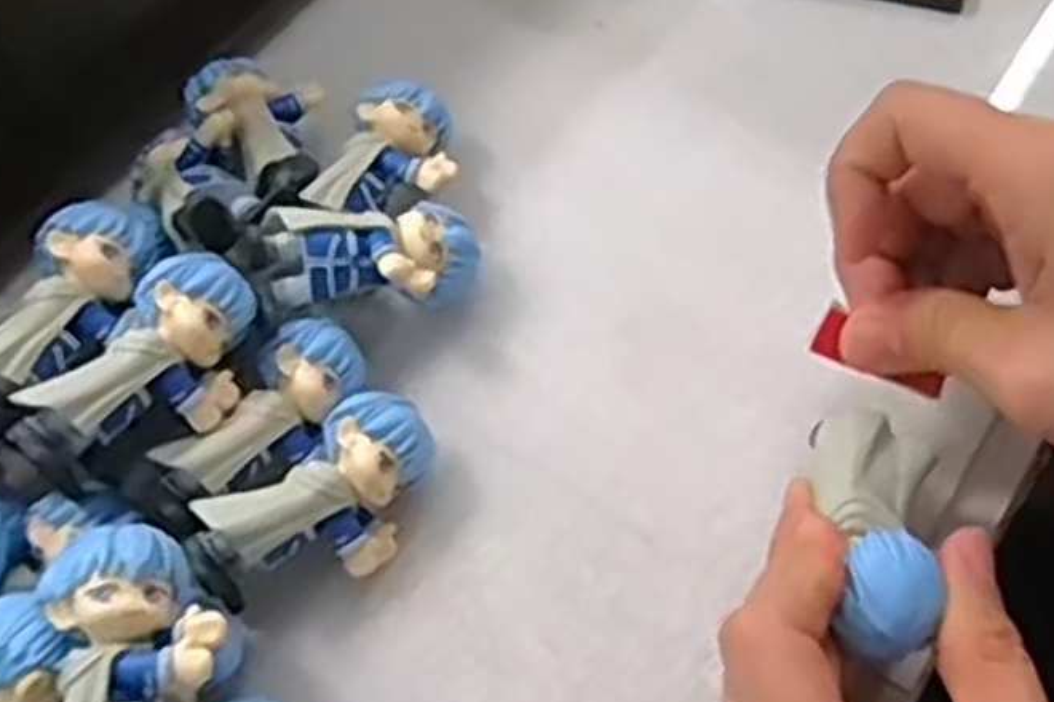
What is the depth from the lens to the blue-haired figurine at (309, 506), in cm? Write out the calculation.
Opposite edges: (209, 586), (433, 438)
Real size across the view ≈ 6.6 cm
Apparent size = √((433 − 209)² + (586 − 438)²) = 268 px
Focal length ≈ 1250 px
Distance = focal length × real size ÷ apparent size = 1250 × 6.6 ÷ 268 = 30.8 cm
